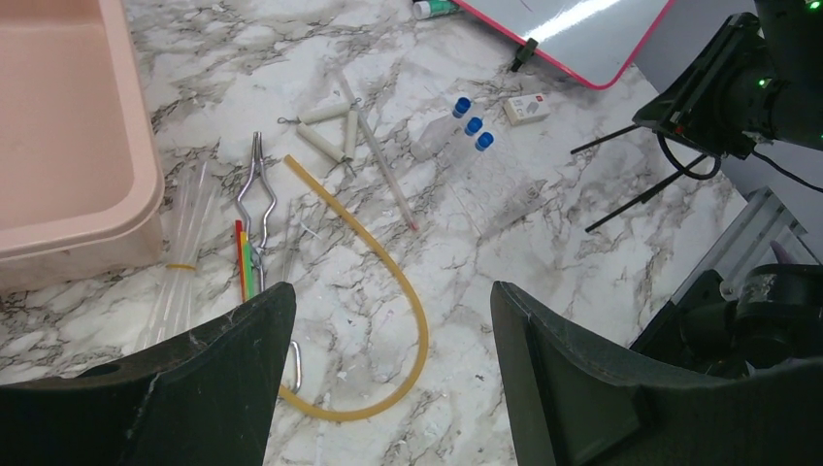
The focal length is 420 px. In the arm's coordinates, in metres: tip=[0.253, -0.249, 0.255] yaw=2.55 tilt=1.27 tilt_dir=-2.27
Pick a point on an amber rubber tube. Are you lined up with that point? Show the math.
Amber rubber tube: at (338, 416)
Where the gripper would land if lowered vertically: (315, 360)
Gap right in the picture: about 0.022 m
Gap up in the picture: about -0.045 m
Picture right, in the arm's axes = (cos(yaw), sin(yaw)) = (cos(2.55), sin(2.55)) = (-0.830, 0.558)
Picture up, in the arm's axes = (-sin(yaw), cos(yaw)) = (-0.558, -0.830)
Move = gap right * picture right + gap up * picture up = 0.022 * (-0.830, 0.558) + (-0.045) * (-0.558, -0.830) = (0.007, 0.050) m
New position = tip + move = (0.253, -0.249) + (0.007, 0.050) = (0.260, -0.199) m
Distance to move = sqrt(0.007^2 + 0.050^2) = 0.050 m
Lined up (within 0.02 m)? 0.050 >= 0.02, so no
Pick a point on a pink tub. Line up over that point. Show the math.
Pink tub: at (81, 177)
Where the gripper would land if lowered vertically: (315, 360)
Gap right in the picture: about -0.202 m
Gap up in the picture: about 0.138 m
Picture right, in the arm's axes = (cos(yaw), sin(yaw)) = (cos(2.55), sin(2.55)) = (-0.830, 0.558)
Picture up, in the arm's axes = (-sin(yaw), cos(yaw)) = (-0.558, -0.830)
Move = gap right * picture right + gap up * picture up = -0.202 * (-0.830, 0.558) + 0.138 * (-0.558, -0.830) = (0.091, -0.227) m
New position = tip + move = (0.253, -0.249) + (0.091, -0.227) = (0.344, -0.476) m
Distance to move = sqrt(0.091^2 + (-0.227)^2) = 0.245 m
Lined up before the move (within 0.02 m)? 0.245 >= 0.02, so no
